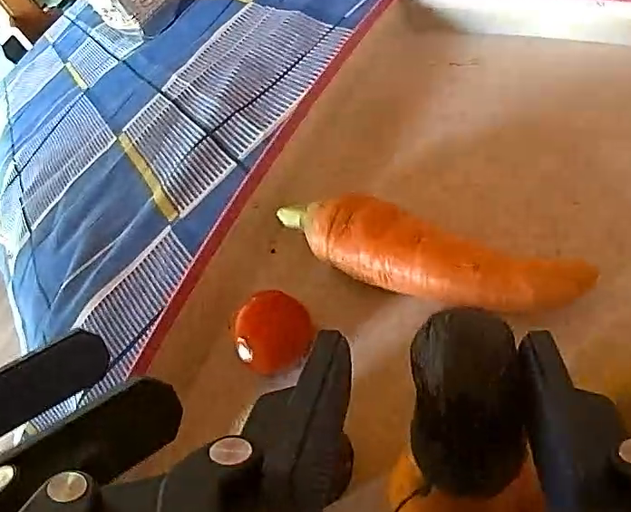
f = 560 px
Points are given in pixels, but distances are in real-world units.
Operator: Between the point at (10, 5) and the point at (335, 284), how far is it?
Robot: 2.741 meters
Operator: Is the point at (90, 79) nearer to the camera than the point at (10, 5), or the other way round?
Robot: the point at (90, 79)
Operator: Camera distance of the point at (240, 405)?
Robot: 0.215 meters
Operator: At what distance from the camera does the point at (98, 506) appear?
Robot: 0.076 meters
Operator: If I'm looking through this camera, how far away is the point at (53, 506)?
Robot: 0.072 meters
Operator: How far is the point at (98, 506) to the point at (90, 79)?
Robot: 0.571 meters
Operator: How far is the point at (195, 45) from where the picture was taken?
Robot: 0.439 meters
Operator: Guess how far the point at (335, 284) is from the lens.
Robot: 0.223 meters
